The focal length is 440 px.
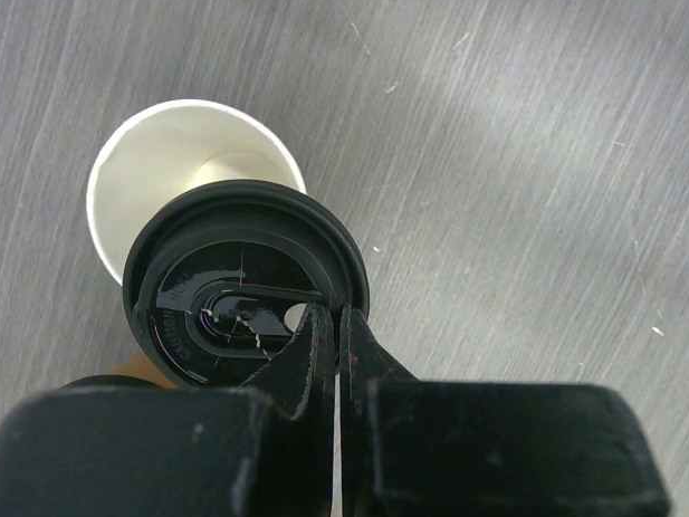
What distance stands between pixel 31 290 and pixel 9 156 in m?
0.082

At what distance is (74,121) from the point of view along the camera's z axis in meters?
0.255

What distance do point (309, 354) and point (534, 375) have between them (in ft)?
0.788

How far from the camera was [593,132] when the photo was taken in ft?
0.864

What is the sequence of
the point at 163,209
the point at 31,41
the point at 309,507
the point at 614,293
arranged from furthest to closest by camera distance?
the point at 614,293 → the point at 31,41 → the point at 163,209 → the point at 309,507

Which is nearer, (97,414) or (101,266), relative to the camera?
(97,414)

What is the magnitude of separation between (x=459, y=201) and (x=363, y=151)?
6.6 cm

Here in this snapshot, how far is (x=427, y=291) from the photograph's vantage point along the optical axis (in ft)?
0.911

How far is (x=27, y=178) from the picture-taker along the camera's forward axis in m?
0.260

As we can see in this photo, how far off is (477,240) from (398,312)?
0.067 m

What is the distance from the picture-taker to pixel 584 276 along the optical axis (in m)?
0.278

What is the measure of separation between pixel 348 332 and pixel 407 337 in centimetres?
17.7

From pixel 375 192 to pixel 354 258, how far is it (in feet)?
0.394

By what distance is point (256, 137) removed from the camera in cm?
17.8

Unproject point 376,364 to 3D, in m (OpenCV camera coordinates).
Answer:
(0.007, 0.022, 0.091)

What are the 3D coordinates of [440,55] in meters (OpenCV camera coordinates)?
(0.056, -0.118, 0.254)

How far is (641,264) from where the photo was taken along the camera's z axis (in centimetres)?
27.8

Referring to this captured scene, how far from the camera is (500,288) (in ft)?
0.913

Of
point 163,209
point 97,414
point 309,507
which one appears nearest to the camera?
point 97,414

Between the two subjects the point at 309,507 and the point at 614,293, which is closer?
the point at 309,507

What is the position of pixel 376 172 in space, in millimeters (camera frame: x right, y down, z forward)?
(20, -52, 264)

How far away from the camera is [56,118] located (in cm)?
25.5

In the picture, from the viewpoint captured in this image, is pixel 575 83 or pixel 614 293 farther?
pixel 614 293
